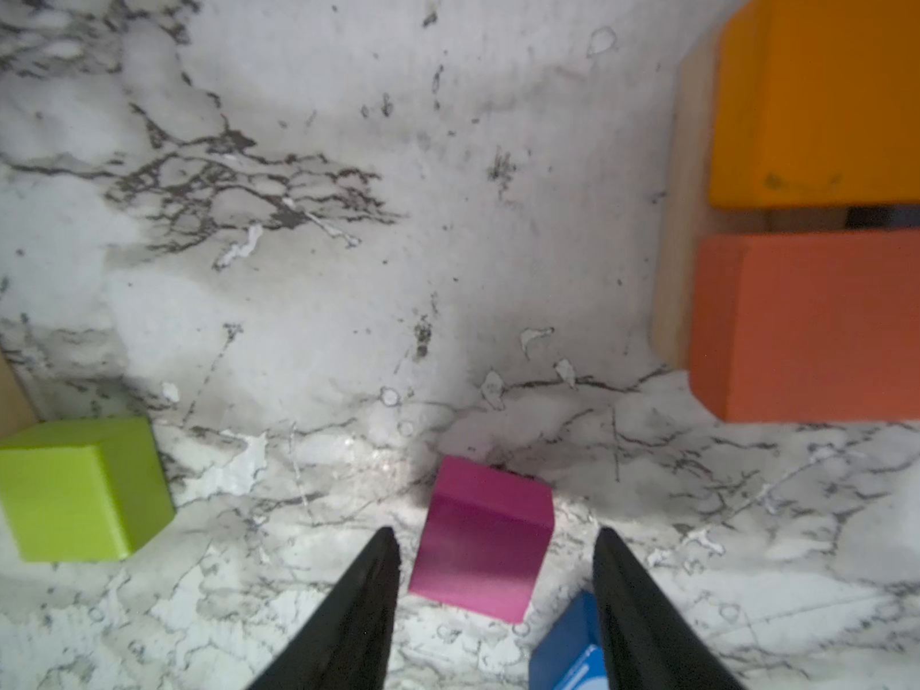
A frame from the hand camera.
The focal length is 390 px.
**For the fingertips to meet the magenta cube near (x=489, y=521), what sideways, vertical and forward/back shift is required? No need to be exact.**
Left by 0cm, up by 1cm, forward by 0cm

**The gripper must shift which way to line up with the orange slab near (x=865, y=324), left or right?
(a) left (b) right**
(b) right

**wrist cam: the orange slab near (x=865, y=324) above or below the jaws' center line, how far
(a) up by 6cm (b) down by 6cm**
(a) up by 6cm

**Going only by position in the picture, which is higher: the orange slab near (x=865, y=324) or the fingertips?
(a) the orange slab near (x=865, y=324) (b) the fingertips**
(a) the orange slab near (x=865, y=324)

